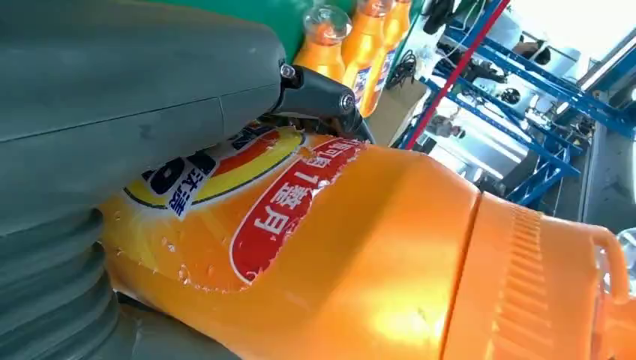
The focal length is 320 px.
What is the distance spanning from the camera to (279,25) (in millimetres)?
387

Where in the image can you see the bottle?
[361, 248]

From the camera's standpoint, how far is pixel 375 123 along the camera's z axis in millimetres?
1052

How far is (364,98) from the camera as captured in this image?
641mm
